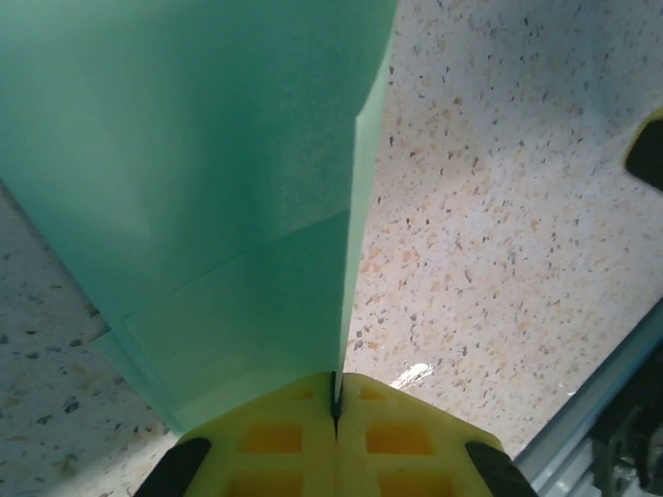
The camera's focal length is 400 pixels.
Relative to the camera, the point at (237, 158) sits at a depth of 9.0 centimeters.
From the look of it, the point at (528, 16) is 13.6 centimeters from the camera.
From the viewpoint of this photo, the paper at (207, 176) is 8.7 centimeters away.
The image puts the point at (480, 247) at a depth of 14.6 centimeters.
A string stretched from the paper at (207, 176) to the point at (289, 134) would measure 2.2 centimeters.
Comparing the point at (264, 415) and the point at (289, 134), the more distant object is the point at (289, 134).
